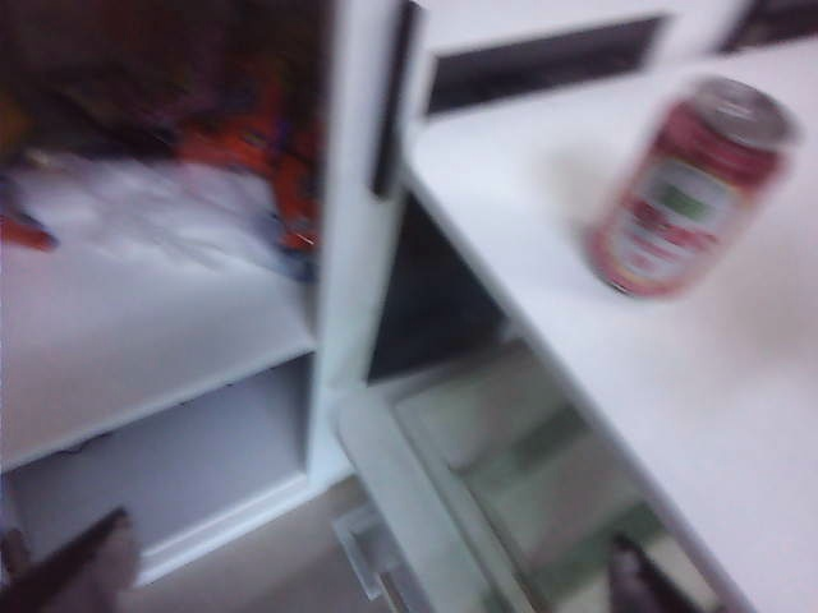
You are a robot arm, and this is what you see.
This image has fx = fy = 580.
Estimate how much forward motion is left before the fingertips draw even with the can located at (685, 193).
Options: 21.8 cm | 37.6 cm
21.8 cm
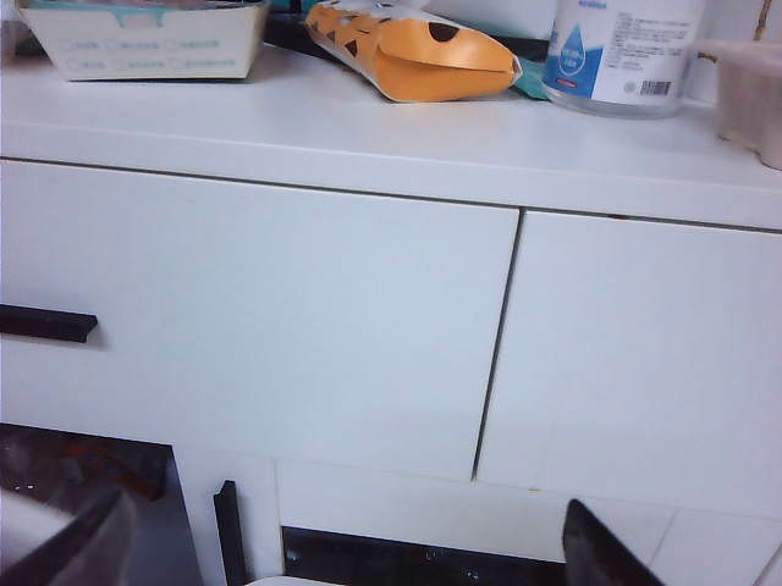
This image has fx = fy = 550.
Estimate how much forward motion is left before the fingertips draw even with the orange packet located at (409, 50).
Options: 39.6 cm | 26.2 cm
26.2 cm
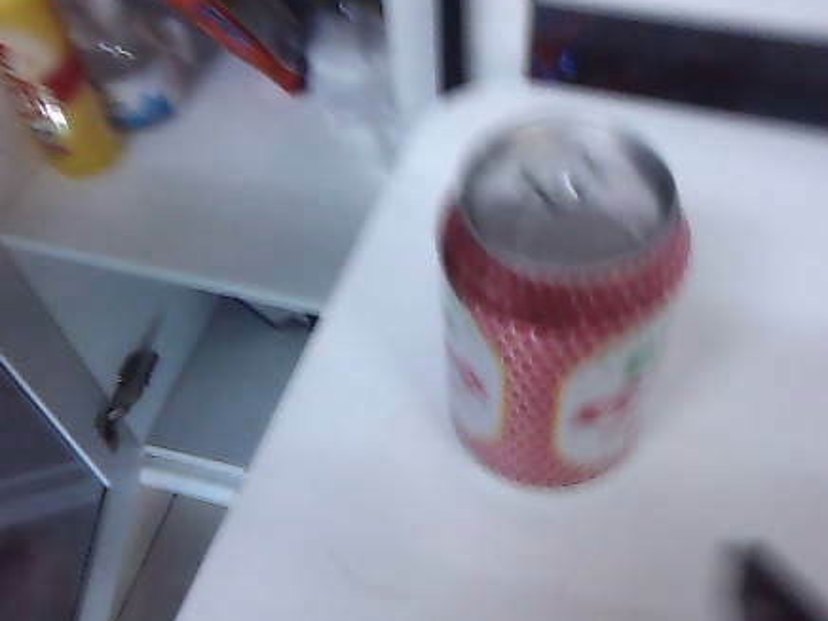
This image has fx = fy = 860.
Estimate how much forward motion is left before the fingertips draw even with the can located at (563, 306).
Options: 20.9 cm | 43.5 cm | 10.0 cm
10.0 cm
